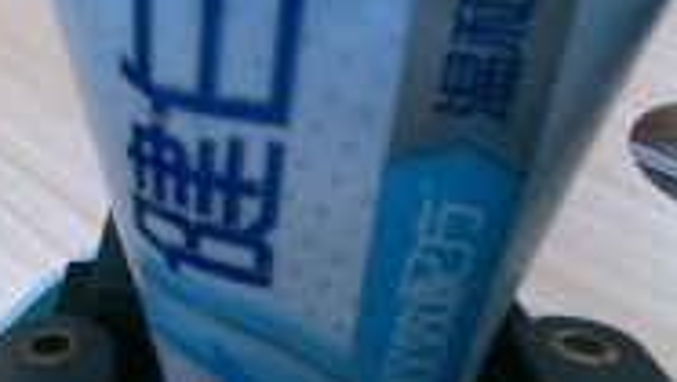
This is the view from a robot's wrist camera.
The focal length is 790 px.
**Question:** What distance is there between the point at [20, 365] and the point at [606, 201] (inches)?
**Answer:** 9.1

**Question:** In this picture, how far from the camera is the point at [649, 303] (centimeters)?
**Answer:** 24.7

